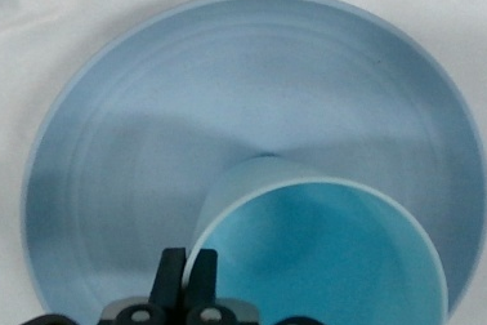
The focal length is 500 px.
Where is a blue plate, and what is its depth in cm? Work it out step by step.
Position in the image: (231, 78)
Edge pixels: (29, 165), (480, 144)
Apparent size = sqrt((480 - 29)**2 + (165 - 144)**2) = 451 px
Real size ~ 19.5 cm
Depth = focal length * real size / apparent size = 500 * 19.5 / 451 = 21.6 cm
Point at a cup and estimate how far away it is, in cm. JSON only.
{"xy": [311, 244], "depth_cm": 21.4}
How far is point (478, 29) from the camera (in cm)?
21.6
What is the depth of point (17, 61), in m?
0.208
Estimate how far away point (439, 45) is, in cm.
21.6
